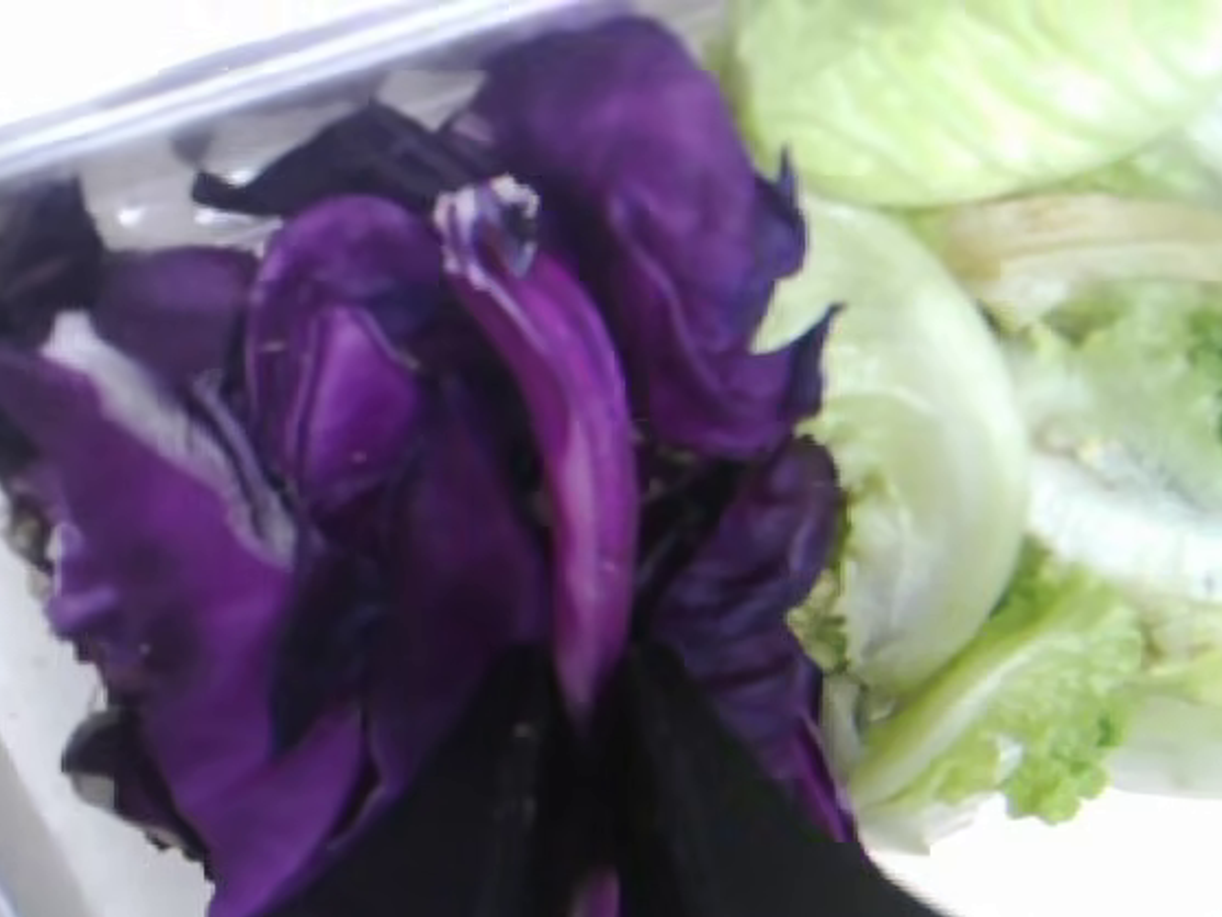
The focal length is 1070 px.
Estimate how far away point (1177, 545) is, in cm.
14.5
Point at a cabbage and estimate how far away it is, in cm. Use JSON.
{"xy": [918, 422], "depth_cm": 12.9}
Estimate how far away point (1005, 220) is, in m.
0.127
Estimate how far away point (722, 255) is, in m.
0.107
